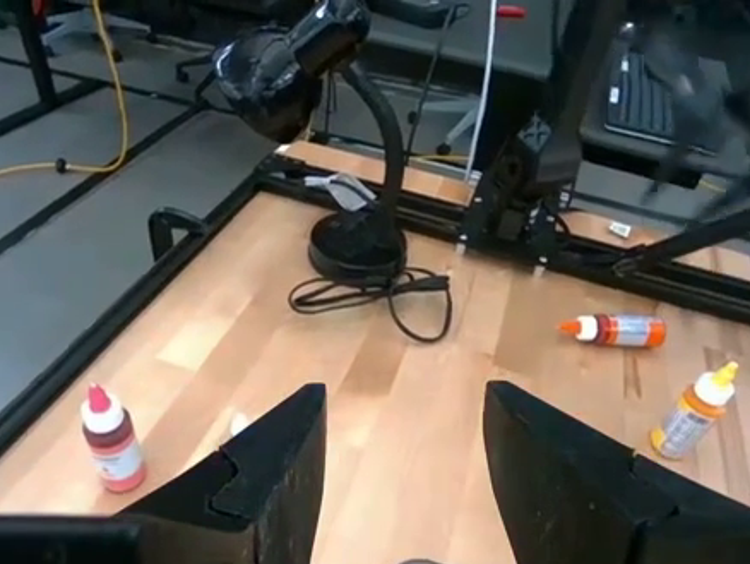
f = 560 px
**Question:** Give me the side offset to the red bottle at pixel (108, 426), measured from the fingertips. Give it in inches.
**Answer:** 7.4 in left

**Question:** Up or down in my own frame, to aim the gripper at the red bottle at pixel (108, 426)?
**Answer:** down

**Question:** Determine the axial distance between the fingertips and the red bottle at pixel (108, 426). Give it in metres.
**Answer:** 0.259 m

